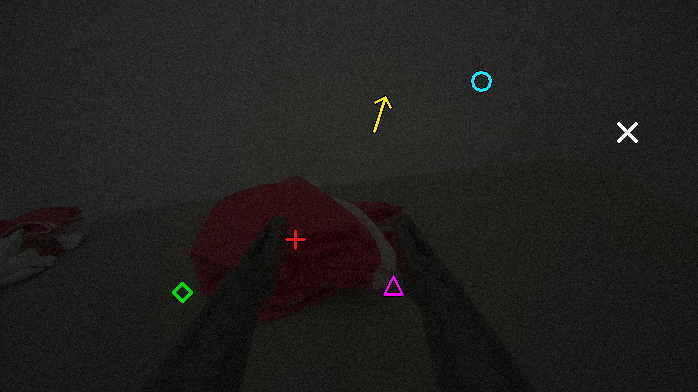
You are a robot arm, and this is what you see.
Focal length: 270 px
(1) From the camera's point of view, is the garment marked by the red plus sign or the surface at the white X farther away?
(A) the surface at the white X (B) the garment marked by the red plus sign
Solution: A
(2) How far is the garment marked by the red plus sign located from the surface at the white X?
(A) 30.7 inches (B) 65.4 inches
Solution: A
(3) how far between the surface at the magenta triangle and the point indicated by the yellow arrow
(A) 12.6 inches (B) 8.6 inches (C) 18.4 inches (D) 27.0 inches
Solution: C
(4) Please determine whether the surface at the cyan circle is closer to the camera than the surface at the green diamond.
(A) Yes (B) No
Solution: B
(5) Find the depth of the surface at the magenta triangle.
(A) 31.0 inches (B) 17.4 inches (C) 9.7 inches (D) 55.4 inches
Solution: C
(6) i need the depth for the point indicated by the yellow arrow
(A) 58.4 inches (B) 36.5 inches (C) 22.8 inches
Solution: C
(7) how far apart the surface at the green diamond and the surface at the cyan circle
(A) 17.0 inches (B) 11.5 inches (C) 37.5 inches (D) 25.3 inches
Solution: D
